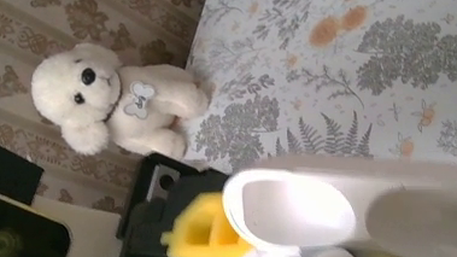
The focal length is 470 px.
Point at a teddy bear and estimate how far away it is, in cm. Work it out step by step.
Pixel: (101, 101)
Opposite edges: (31, 83), (173, 122)
Apparent span = sqrt((173 - 31)**2 + (122 - 83)**2) = 147 px
Actual span ~ 20.2 cm
Depth = focal length * actual span / apparent span = 470 * 20.2 / 147 = 64.6 cm
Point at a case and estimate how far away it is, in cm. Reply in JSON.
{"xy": [434, 231], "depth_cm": 8.9}
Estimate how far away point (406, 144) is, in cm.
44.4
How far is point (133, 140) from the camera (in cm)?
68.4
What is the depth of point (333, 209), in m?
0.094
